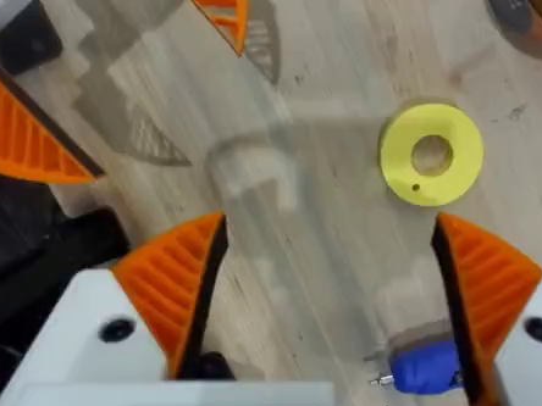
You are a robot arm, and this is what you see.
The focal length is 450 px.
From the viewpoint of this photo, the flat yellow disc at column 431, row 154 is 40 centimetres away.
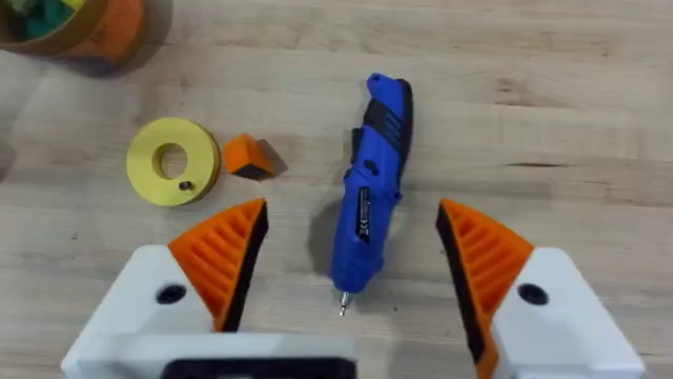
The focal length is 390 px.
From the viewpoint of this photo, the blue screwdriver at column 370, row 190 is 35 centimetres away.
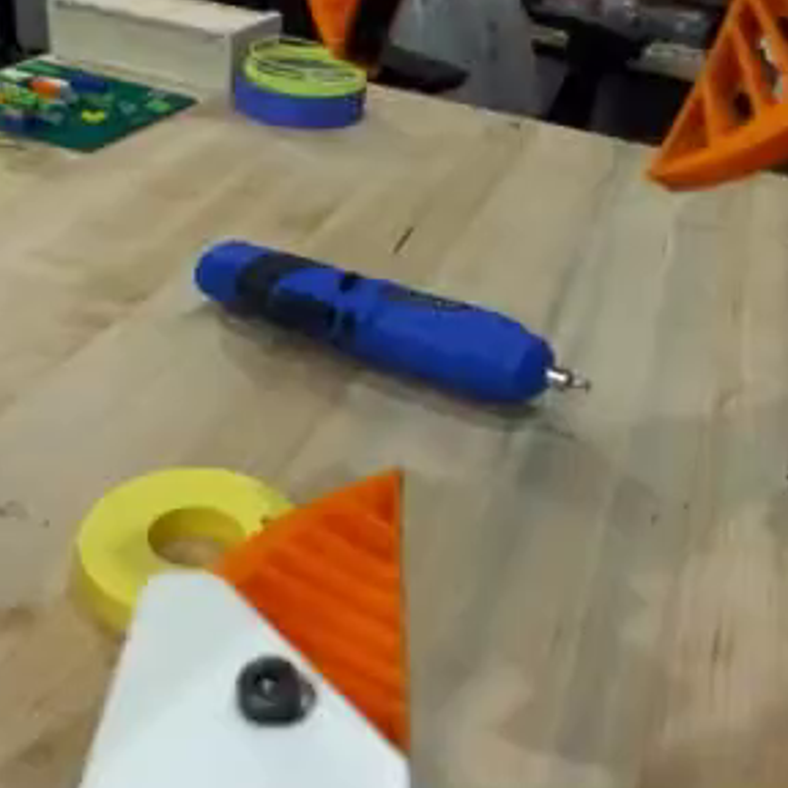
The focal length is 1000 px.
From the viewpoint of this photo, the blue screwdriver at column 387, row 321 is 52 centimetres away.
